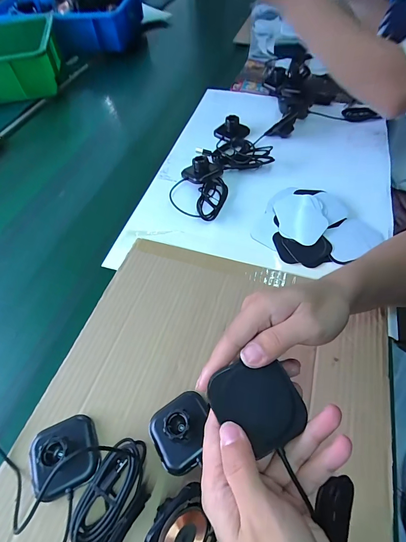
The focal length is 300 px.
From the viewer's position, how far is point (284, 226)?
429mm

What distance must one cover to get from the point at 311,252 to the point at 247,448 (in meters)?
0.286

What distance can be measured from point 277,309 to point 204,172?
0.328 meters

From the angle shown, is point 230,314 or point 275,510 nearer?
point 275,510

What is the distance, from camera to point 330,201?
44.7 cm

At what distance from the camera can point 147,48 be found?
3.359 feet

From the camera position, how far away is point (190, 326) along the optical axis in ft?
1.190

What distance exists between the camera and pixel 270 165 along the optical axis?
504mm

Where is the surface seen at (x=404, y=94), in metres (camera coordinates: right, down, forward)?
(0.295, -0.259, 0.438)

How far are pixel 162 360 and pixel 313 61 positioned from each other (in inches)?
28.56

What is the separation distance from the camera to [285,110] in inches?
23.48

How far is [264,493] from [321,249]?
12.27 inches

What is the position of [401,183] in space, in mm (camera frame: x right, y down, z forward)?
(463, -204, 694)

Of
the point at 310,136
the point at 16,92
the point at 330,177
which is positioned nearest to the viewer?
the point at 330,177

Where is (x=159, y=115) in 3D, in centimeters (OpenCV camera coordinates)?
(-15.6, -56.0, 107.5)

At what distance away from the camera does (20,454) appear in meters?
0.280

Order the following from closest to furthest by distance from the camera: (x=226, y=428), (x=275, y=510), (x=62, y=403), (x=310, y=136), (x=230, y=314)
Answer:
(x=275, y=510) < (x=226, y=428) < (x=62, y=403) < (x=230, y=314) < (x=310, y=136)

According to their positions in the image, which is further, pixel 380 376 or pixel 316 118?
pixel 316 118

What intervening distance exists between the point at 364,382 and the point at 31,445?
0.335m

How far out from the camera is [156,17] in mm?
1065

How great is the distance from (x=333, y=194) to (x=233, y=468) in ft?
1.344

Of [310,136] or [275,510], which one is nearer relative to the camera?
[275,510]

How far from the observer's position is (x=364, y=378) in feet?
1.028
